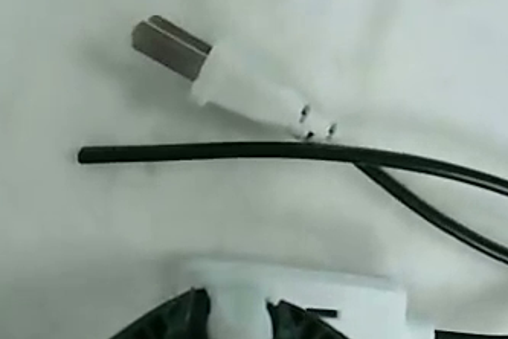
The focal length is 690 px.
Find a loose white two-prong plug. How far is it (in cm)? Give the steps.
Location: (234, 80)
Endpoints: (132, 45), (312, 105)
Span in the image = √((312 − 132)² + (105 − 45)²) = 190 px
True span ≈ 4.6 cm
Distance = focal length × true span / span in the image = 690 × 4.6 / 190 = 16.7 cm
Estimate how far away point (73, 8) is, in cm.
17.1
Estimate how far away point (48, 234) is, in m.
0.171
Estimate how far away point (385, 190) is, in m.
0.170
